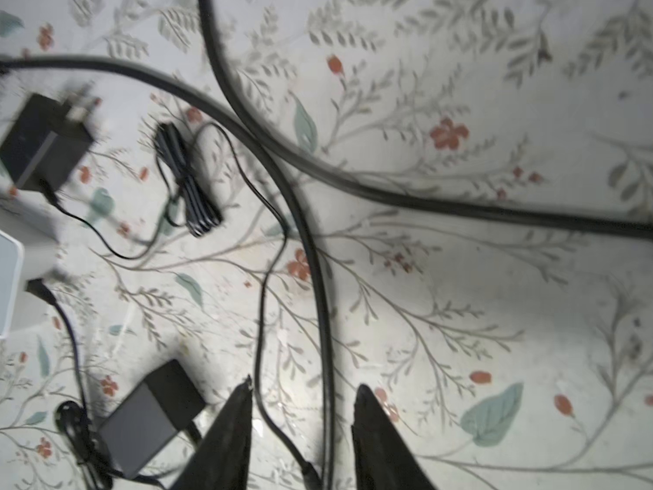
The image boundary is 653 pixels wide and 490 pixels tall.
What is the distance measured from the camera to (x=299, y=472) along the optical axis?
0.536 ft

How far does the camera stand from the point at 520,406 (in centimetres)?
13.7

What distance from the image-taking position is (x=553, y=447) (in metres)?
0.14

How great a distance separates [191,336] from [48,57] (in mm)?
215

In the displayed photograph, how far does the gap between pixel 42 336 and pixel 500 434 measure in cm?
30.0

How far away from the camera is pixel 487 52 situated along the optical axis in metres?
0.13

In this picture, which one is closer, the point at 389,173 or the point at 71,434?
the point at 389,173

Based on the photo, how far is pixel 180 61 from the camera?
0.17m

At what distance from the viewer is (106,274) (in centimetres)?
18.9

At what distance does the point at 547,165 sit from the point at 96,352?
280mm

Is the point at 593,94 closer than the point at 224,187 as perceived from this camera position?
Yes

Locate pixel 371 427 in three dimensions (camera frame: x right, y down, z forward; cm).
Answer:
(1.1, 4.4, 7.9)

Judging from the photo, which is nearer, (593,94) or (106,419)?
(593,94)

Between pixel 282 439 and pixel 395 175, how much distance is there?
0.14m

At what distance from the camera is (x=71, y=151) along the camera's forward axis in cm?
17.6

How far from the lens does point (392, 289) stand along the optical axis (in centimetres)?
14.6

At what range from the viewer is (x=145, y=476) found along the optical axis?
190 mm

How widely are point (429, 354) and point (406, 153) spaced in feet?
0.29

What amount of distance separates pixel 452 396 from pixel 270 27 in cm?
19.5

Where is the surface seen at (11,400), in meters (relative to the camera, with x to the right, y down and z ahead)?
(-0.254, 0.117, 0.220)

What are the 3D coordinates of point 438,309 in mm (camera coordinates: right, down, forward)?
(51, 28, 142)
